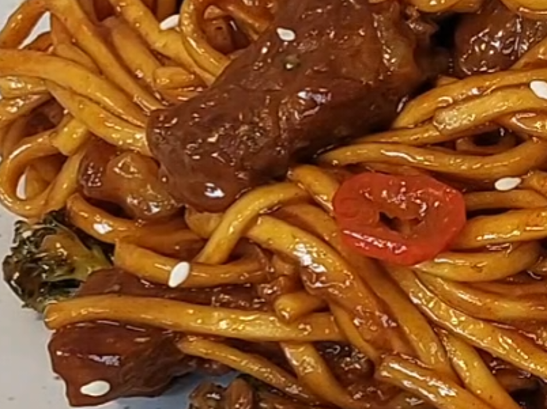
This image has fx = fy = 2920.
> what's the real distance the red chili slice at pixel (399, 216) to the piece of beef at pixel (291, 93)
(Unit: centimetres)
about 2.6cm
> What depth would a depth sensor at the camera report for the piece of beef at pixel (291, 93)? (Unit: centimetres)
about 45.3cm
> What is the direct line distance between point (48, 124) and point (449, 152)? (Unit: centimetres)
about 7.7cm
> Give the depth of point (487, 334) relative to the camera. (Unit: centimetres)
about 45.1cm
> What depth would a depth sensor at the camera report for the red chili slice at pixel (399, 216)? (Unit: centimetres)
about 45.7cm
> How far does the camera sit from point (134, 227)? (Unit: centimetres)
about 47.3cm
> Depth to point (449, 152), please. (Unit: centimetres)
about 46.6cm
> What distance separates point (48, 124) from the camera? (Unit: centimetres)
about 49.9cm
